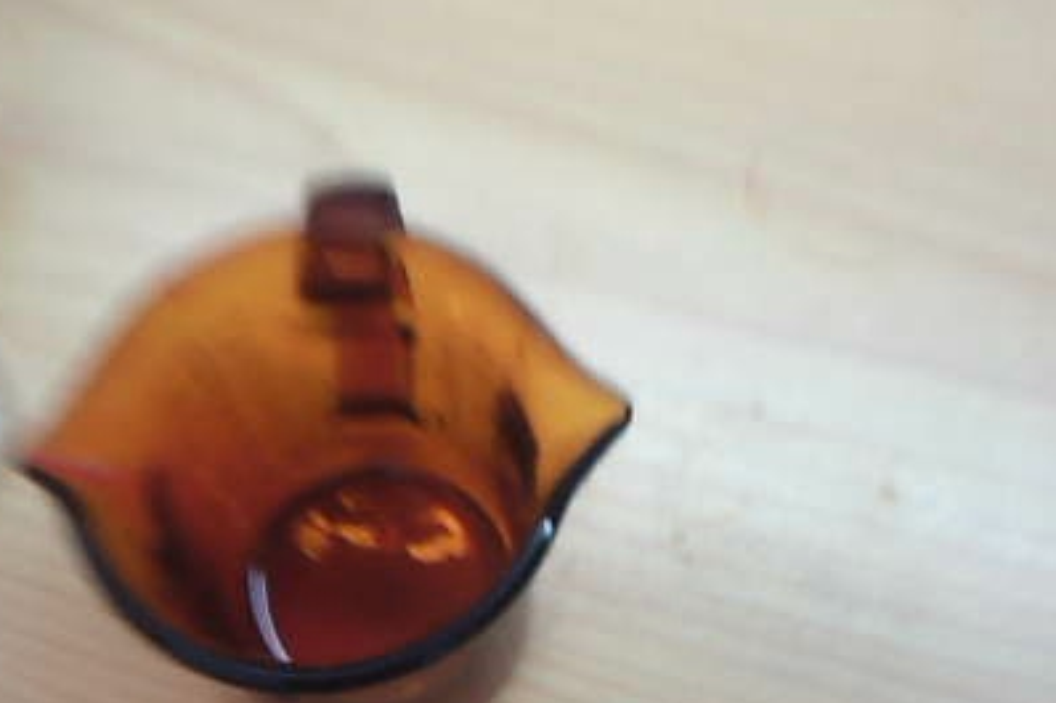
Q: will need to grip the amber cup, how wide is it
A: Around 5.8 cm
